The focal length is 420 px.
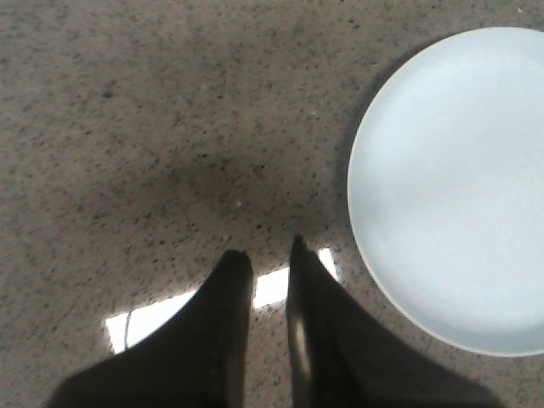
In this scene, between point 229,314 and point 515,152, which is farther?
point 515,152

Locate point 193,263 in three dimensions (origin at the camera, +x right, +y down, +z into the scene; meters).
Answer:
(-0.045, 0.044, 0.235)

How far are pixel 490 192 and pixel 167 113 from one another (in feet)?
0.635

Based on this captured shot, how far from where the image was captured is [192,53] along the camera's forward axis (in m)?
0.239

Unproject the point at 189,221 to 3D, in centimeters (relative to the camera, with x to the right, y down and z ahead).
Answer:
(-4.7, 2.1, 23.6)

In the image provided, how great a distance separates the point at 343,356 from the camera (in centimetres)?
6.9

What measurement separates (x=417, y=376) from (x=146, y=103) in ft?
0.689

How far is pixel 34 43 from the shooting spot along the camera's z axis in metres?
0.232

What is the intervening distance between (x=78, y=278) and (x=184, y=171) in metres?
0.081

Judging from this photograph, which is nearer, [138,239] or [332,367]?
[332,367]

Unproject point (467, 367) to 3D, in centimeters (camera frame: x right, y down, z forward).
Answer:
(11.4, 10.7, 24.6)

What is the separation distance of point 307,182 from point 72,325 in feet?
0.496

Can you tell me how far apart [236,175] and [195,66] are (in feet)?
0.218

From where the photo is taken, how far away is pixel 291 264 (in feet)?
0.371

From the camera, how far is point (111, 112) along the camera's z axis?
23.4 centimetres

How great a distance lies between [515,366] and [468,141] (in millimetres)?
136

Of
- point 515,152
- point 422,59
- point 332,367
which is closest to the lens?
point 332,367

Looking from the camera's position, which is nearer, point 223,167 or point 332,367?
point 332,367

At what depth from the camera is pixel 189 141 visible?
9.34 inches

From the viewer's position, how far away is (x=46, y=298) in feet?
0.748

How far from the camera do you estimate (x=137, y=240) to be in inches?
9.17

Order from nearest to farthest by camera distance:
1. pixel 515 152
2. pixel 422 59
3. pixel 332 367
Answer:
pixel 332 367 < pixel 422 59 < pixel 515 152

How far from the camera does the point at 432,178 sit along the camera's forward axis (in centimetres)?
24.4
